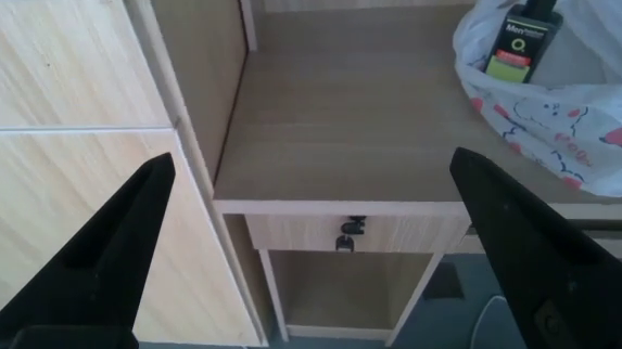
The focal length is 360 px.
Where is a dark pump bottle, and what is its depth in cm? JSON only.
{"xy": [532, 23], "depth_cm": 45.1}
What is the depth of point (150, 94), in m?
0.32
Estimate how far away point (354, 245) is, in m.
0.47
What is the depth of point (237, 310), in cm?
73.8
